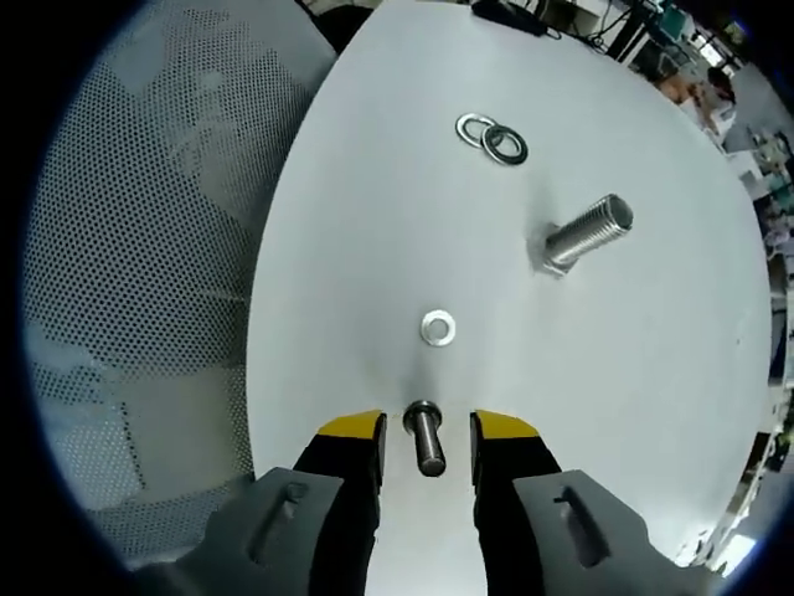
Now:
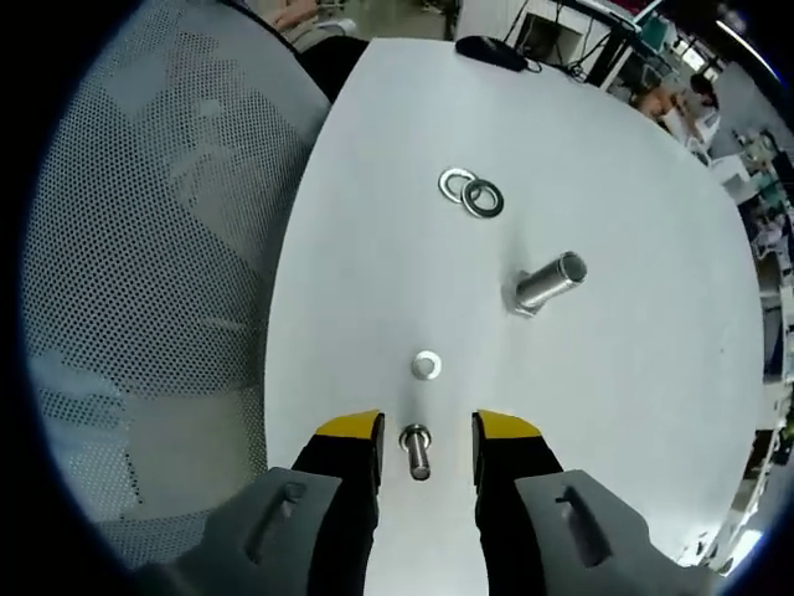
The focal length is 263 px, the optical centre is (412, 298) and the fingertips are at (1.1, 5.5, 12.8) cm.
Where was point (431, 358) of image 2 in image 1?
[444, 318]
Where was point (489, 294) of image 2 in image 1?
[512, 249]
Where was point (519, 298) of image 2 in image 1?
[548, 253]
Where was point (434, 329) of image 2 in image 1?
[445, 292]
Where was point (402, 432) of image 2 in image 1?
[407, 411]
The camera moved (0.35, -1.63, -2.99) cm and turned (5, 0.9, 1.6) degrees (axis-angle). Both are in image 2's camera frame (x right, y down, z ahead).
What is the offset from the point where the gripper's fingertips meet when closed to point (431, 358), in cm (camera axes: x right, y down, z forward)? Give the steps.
Same point in image 1: (444, 318)
Lens distortion: small
Corrected for the turn = (444, 318) rotated by (-5, -0.9, -1.6) degrees = (441, 340)
Disparity in y = 340 - 358 = -18 px
Pixels from centre = 340 - 298 = 42 px
Depth = (focal length × move down - pixels from centre × move ahead) / disparity = (263 × (-1.63) - 42 × (-2.99)) / (-18) = (-428.69 - (-125.58)) / (-18) = -303.11 / (-18) = 16.8 cm
Right of the camera = (x - centre x) × depth / focal length = (431 - 412) × 16.8 / 263 = 1.2 cm
Down from the camera = (y - centre y) × depth / focal length = (358 - 298) × 16.8 / 263 = 3.8 cm
From the fingertips = (right, down, depth) - fingertips = (1.2, 3.8, 16.8) - (1.1, 5.5, 12.8) = (0.1, -1.7, 4.0) cm
Between the fingers? no
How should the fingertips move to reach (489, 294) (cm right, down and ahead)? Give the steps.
Same point in image 1: (512, 249)
Lens distortion: too large to triangulate
Depth by eye ≈ 18.6 cm
Right of the camera ≈ 5.6 cm
Down from the camera ≈ -0.3 cm
From the fingertips = (right, down, depth) - fingertips = (5.6, -0.3, 18.6) - (1.1, 5.5, 12.8) = (4.5, -5.8, 5.8) cm
Between the fingers? no
